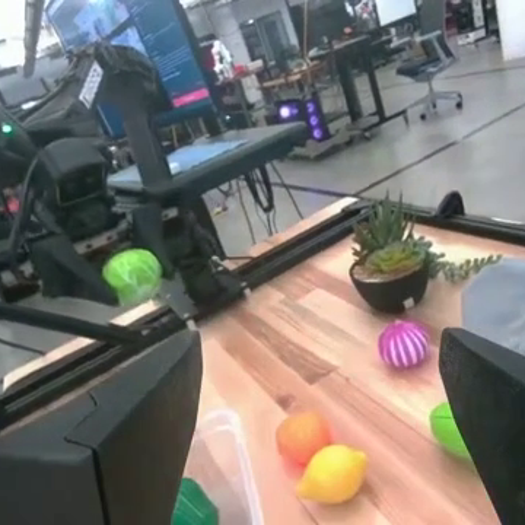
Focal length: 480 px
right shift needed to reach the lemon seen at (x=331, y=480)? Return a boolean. true
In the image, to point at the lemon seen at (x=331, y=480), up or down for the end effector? down
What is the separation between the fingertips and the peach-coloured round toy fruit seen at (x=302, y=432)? 352 millimeters
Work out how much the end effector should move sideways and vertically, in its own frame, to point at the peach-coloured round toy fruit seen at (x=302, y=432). right by 12 millimeters, down by 240 millimeters
